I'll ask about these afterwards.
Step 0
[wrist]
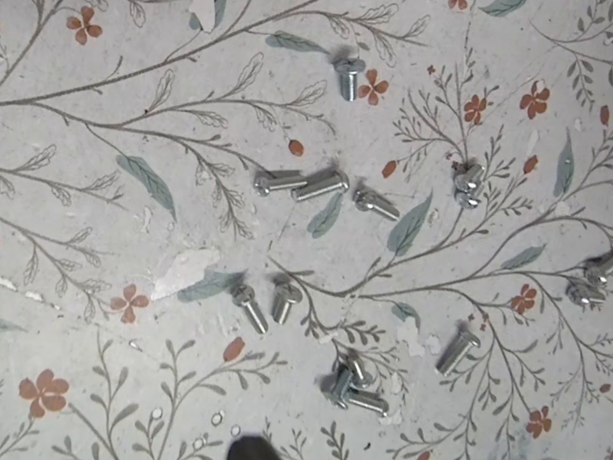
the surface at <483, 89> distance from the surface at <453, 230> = 6.2 centimetres.
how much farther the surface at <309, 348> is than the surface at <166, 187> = 6.0 centimetres.
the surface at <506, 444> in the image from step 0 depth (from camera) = 37.2 centimetres.
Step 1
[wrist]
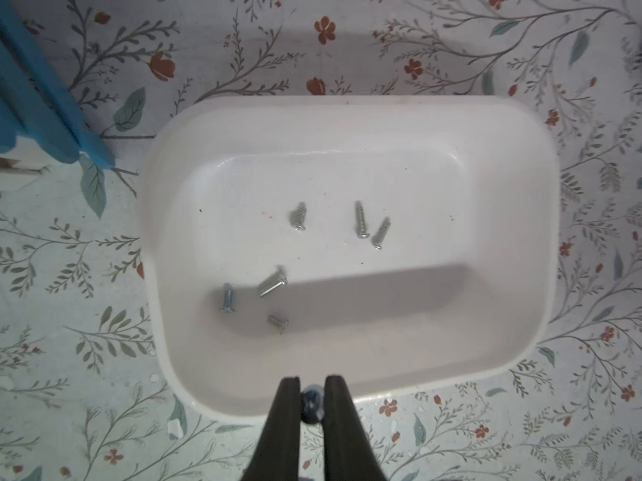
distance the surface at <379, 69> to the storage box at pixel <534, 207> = 14.3 centimetres.
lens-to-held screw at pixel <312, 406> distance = 7.5 centimetres.
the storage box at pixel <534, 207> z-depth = 18.7 centimetres.
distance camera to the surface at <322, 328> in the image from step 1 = 21.1 centimetres.
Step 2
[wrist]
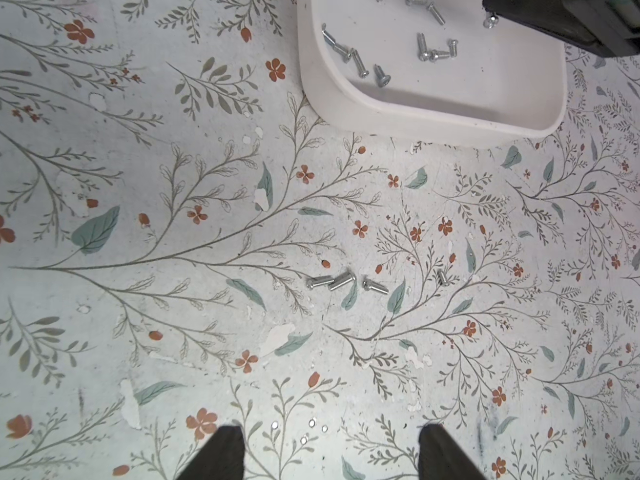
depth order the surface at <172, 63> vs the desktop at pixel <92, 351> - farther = The surface at <172, 63>.
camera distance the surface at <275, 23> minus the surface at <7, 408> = 8.2 centimetres.
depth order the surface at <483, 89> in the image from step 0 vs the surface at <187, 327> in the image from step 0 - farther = The surface at <483, 89> in the image from step 0.
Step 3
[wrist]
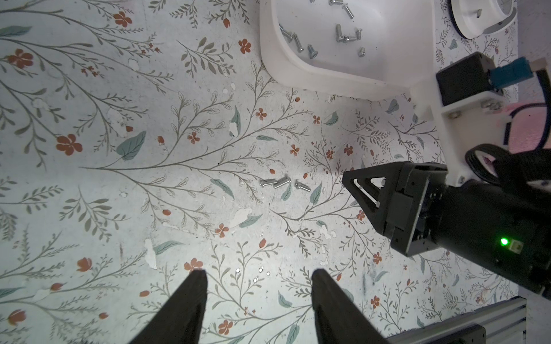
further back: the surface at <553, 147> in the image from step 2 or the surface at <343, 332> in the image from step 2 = The surface at <553, 147> in the image from step 2.
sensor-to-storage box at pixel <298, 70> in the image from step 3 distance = 19.7 centimetres.
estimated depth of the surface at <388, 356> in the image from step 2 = 27.2 centimetres.
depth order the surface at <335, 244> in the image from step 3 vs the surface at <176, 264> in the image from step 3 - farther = The surface at <335, 244> in the image from step 3.
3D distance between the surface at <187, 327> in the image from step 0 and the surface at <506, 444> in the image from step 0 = 20.2 centimetres.
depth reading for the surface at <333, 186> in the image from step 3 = 27.6 centimetres.
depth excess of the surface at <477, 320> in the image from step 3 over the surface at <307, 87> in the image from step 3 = 14.8 centimetres.
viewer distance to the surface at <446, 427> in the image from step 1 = 24.8 centimetres.
